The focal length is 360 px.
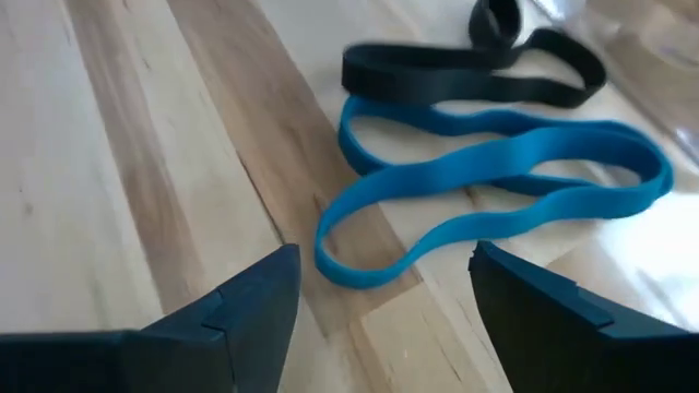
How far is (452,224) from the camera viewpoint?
13.6 cm

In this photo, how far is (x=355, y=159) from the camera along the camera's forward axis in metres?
0.148

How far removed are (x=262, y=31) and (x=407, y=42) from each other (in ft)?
0.257

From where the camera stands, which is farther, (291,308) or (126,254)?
(126,254)

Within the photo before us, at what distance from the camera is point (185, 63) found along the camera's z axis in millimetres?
166

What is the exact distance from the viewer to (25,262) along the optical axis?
0.118 metres

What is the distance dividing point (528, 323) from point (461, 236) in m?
0.069

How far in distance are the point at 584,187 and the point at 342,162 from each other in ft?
0.333

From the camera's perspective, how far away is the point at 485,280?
9.4cm

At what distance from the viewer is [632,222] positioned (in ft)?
0.537

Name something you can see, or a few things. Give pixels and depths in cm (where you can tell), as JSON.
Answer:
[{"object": "black rubber band", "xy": [470, 74]}, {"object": "wooden table", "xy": [132, 142], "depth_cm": 14.4}, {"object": "blue rubber band", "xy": [493, 179]}]

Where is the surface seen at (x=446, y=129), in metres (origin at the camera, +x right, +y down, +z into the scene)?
(0.042, -0.031, 0.164)

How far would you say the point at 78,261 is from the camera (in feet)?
0.395

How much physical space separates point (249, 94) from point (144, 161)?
5.3 cm

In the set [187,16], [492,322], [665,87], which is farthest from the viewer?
[665,87]

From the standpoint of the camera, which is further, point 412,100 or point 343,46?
point 343,46

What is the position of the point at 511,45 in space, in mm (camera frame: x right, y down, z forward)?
(84, -82, 190)

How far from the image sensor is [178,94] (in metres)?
0.157
